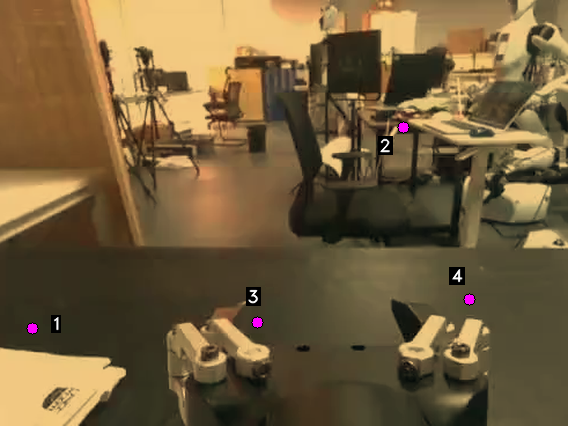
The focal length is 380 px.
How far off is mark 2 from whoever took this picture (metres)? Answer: 2.085
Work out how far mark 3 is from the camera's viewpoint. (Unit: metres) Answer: 0.455
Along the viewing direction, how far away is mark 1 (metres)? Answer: 0.475
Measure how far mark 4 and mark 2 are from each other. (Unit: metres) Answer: 1.778
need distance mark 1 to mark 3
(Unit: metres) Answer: 0.278
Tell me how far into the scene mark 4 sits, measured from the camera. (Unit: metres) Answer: 0.463
